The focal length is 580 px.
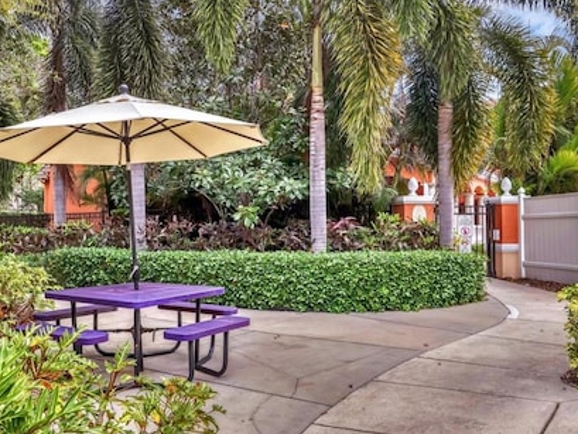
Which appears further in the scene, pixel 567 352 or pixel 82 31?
pixel 82 31

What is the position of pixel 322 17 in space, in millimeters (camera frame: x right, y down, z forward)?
(520, -3152, 9277)

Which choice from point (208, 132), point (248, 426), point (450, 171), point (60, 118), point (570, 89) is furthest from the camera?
point (570, 89)

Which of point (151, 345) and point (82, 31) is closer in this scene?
point (151, 345)

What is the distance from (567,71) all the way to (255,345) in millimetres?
12371

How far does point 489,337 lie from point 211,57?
17.0ft

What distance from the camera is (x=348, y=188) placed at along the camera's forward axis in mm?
12279

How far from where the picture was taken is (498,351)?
20.4ft

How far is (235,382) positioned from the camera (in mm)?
4969

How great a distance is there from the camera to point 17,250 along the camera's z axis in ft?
38.1

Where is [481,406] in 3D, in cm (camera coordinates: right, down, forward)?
(140, 140, 445)

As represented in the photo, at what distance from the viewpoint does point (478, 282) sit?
9.66 meters

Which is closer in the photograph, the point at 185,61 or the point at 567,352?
the point at 567,352

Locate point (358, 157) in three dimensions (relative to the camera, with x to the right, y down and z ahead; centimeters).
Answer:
(96, -84, 835)

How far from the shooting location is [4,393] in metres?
1.34

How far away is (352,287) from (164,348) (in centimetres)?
335

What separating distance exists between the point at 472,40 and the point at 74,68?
8644 millimetres

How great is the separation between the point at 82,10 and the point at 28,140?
312 inches

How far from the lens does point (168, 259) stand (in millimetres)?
9104

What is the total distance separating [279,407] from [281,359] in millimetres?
1352

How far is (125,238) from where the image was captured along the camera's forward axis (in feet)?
37.0

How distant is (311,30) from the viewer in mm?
10386

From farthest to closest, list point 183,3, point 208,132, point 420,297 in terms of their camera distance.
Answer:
point 183,3
point 420,297
point 208,132
